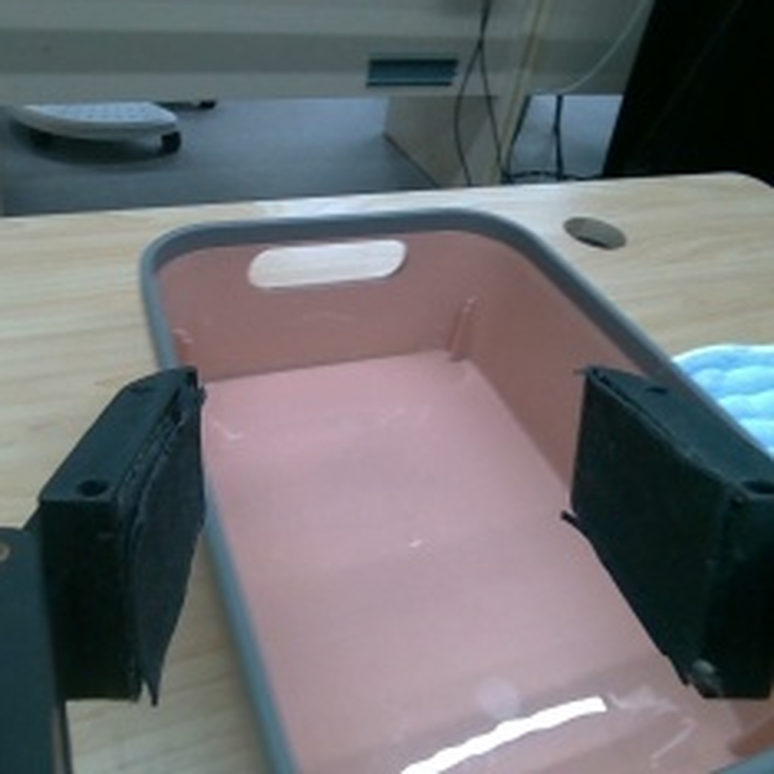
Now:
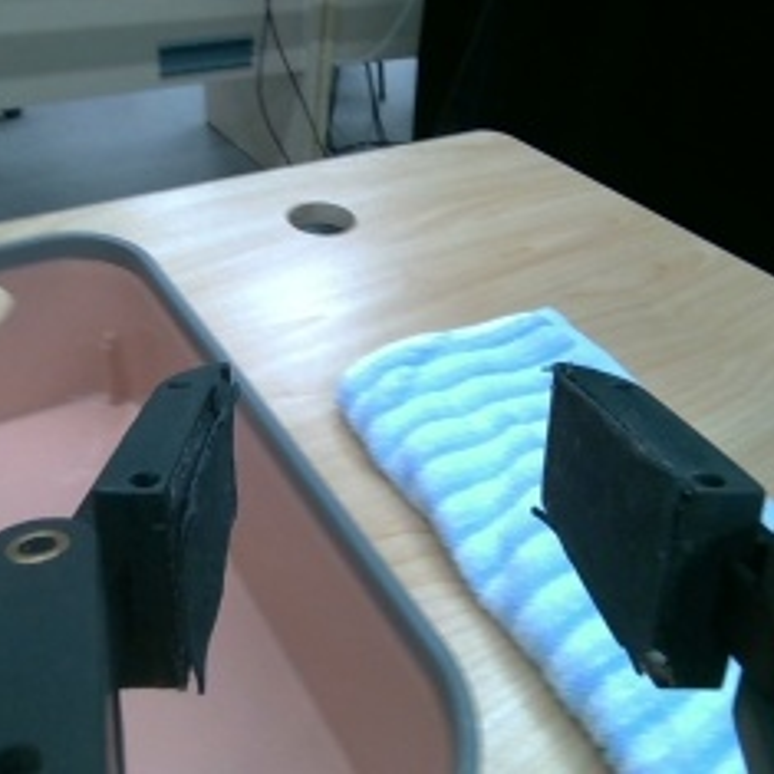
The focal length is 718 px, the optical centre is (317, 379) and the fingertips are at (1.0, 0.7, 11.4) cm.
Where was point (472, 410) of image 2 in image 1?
out of view
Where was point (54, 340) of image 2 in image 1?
[425, 297]
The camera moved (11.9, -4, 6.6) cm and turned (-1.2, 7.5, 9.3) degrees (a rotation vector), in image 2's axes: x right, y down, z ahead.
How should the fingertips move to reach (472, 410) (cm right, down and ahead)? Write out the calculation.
In image 1: out of view, so can't triangulate
Depth by eye ≈ 34.7 cm
Right of the camera = (x − centre x) × depth / focal length = (472 − 317) × 34.7 / 718 = 7.5 cm
Down from the camera = (y − centre y) × depth / focal length = (410 − 379) × 34.7 / 718 = 1.5 cm
From the fingertips = (right, down, depth) − fingertips = (7.5, 1.5, 34.7) − (1.0, 0.7, 11.4) = (6.5, 0.8, 23.3) cm
Would closing now pinch that exact spot? no
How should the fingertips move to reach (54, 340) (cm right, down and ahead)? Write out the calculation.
In image 1: (425, 297)
Lens distortion: small
With the camera's turn undone = (425, 297) rotated by (1.2, -7.5, -9.3) degrees = (315, 274)
Shift in x = 315 − 54 = 261 px
Pixels from centre = 315 − 317 = -2 px
Depth = (focal length × move right − pixels from centre × move ahead) / shift = (718 × 11.9 − (-2) × 6.6) / 261 = (8544.2 − (-13.2)) / 261 = 8557.4 / 261 = 32.8 cm
Right of the camera = (x − centre x) × depth / focal length = (54 − 317) × 32.8 / 718 = -12.0 cm
Down from the camera = (y − centre y) × depth / focal length = (340 − 379) × 32.8 / 718 = -1.8 cm
From the fingertips = (right, down, depth) − fingertips = (-12.0, -1.8, 32.8) − (1.0, 0.7, 11.4) = (-13.0, -2.5, 21.4) cm
Would closing now pinch that exact spot? no
